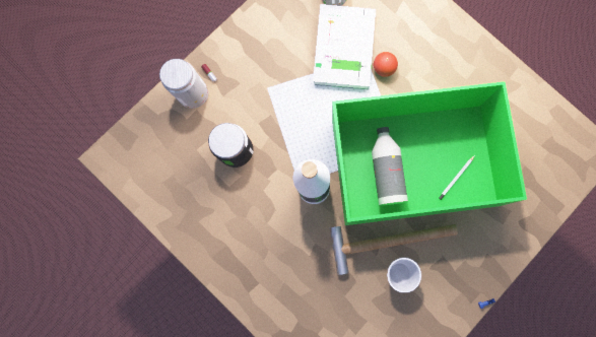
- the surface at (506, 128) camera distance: 106.7 centimetres
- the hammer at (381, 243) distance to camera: 116.4 centimetres
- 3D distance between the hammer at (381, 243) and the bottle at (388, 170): 17.3 centimetres
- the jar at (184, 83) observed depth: 112.5 centimetres
